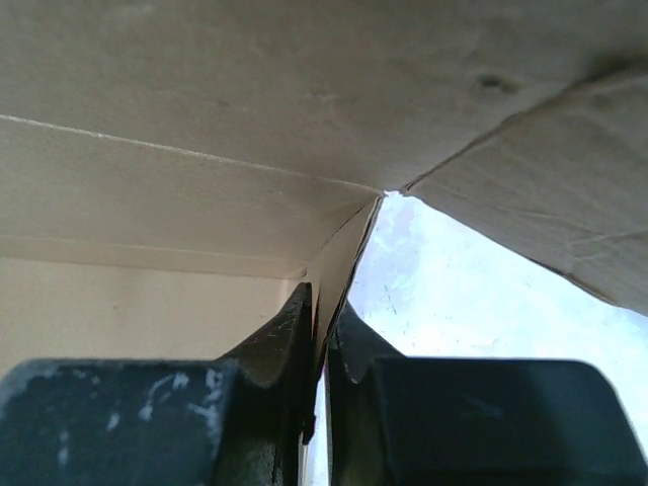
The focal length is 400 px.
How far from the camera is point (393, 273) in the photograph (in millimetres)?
320

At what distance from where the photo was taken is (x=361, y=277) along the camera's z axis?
0.32 m

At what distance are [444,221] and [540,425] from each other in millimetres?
316

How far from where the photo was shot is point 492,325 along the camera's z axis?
0.32 metres

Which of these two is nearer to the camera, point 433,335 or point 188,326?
point 188,326

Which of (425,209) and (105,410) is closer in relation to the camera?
(105,410)

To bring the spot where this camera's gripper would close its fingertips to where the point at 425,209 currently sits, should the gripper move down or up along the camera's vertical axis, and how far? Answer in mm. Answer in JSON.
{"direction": "up", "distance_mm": 51}

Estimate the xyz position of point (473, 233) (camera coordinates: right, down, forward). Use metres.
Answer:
(0.126, -0.011, 0.333)

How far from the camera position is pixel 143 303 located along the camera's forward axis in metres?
0.28

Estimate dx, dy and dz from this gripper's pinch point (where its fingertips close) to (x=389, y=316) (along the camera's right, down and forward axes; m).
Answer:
(0.055, 0.035, 0.164)

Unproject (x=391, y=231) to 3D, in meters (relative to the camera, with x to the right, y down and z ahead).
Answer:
(0.055, -0.012, 0.327)

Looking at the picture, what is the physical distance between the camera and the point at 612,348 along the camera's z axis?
32.1cm

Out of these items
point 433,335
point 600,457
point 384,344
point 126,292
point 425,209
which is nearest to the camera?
point 600,457

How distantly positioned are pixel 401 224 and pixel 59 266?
0.847 ft

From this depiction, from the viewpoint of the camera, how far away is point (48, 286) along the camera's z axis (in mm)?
274

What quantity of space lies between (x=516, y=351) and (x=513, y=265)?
70 millimetres

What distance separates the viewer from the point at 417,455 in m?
0.03

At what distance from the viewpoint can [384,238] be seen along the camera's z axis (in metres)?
0.33

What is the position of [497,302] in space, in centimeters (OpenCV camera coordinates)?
(14.2, 4.6, 32.2)

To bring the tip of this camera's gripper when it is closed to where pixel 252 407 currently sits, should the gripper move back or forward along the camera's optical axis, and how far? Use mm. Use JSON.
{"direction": "back", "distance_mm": 104}

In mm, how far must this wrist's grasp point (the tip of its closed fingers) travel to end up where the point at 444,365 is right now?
117

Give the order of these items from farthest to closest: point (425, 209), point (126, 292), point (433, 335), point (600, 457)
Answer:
1. point (425, 209)
2. point (433, 335)
3. point (126, 292)
4. point (600, 457)

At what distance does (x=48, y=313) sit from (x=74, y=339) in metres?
0.03

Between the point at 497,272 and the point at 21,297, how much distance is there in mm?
357

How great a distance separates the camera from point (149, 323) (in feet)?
0.91

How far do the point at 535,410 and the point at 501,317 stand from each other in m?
0.32
